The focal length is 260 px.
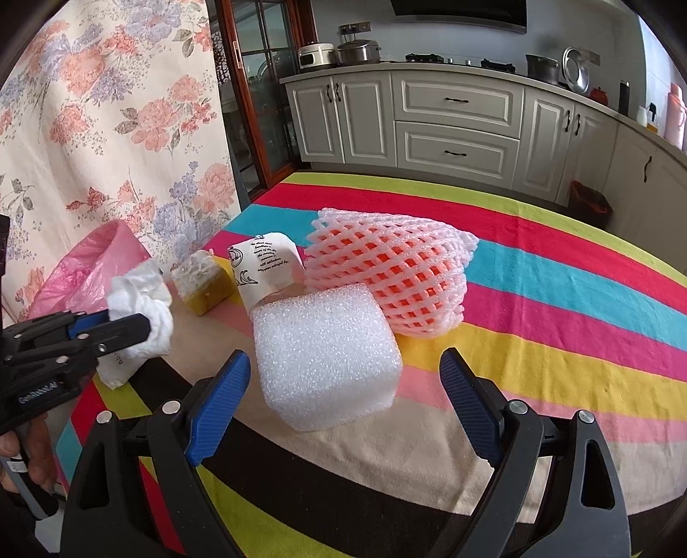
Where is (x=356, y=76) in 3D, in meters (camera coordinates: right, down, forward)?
(0.068, -1.226, 1.218)

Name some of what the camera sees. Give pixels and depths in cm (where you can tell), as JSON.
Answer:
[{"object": "yellow sponge", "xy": [201, 284], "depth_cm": 21.5}, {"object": "white foam block", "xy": [327, 356], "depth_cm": 10.8}, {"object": "pink foam fruit net", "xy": [386, 274]}, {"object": "printed paper cup", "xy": [264, 267], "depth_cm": 18.1}]

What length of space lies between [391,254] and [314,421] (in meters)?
0.096

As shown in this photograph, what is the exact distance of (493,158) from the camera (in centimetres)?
120.3

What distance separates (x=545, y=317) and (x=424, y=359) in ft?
0.375

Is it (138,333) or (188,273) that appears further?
(188,273)

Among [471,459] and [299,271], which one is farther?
[299,271]

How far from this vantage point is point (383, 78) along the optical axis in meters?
1.168

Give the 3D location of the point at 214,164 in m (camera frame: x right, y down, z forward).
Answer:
(-0.301, -0.276, 0.515)

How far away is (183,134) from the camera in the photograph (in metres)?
0.417

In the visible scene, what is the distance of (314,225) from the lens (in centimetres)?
15.6

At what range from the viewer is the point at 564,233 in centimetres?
23.6

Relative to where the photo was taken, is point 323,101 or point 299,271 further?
point 323,101

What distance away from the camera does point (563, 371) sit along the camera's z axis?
0.137m

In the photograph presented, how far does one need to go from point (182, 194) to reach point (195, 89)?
245 mm

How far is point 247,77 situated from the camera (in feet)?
4.523

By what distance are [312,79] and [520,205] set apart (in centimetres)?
166.5

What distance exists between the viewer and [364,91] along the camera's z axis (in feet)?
4.184
